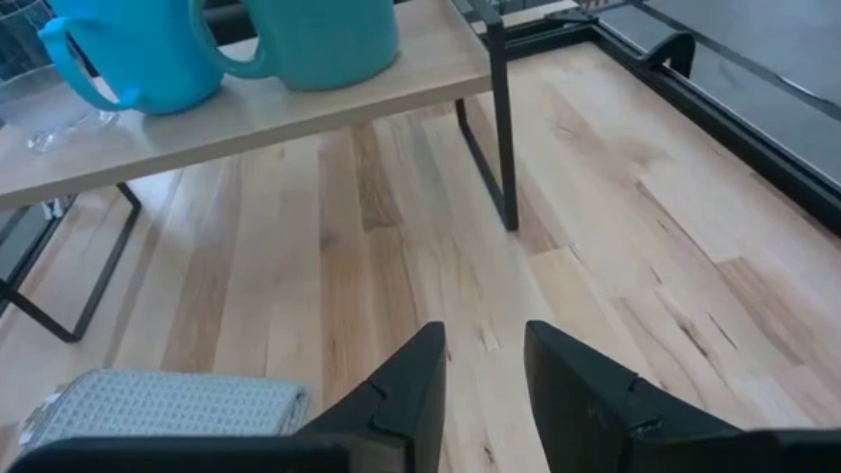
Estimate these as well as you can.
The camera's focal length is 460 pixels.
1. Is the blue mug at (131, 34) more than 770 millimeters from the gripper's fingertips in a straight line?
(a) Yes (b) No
(b) No
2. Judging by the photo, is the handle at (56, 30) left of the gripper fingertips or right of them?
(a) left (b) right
(a) left
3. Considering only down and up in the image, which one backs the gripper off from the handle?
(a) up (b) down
(b) down
